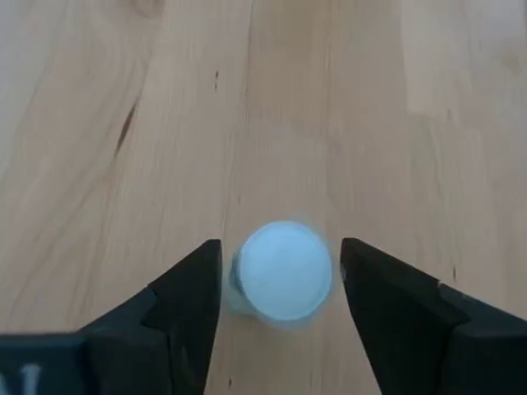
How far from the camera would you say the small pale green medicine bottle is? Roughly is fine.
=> 4 inches
